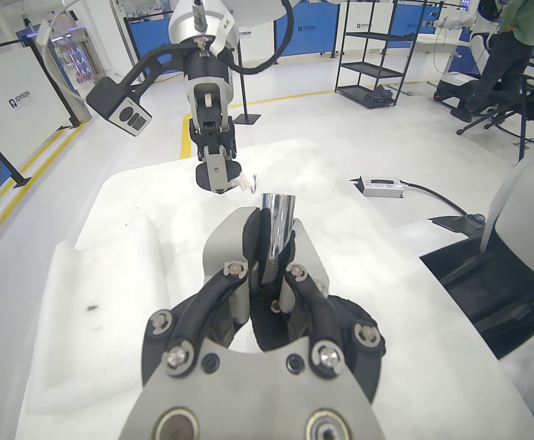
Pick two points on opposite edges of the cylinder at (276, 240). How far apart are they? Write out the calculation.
Actual size: about 4.4 cm
Edge pixels: (275, 276), (279, 194)
Size in pixels = sqrt((279 - 275)^2 + (276 - 194)^2) = 82 px
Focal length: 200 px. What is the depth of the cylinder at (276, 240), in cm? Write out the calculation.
Distance from the camera = focal length * actual size / size in pixels = 200 * 4.4 / 82 = 10.7 cm
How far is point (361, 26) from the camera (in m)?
4.160
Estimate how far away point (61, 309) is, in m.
0.264
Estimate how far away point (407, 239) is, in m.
0.667
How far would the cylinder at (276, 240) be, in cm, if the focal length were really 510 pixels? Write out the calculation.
Distance from the camera = focal length * actual size / size in pixels = 510 * 4.4 / 82 = 27.4 cm
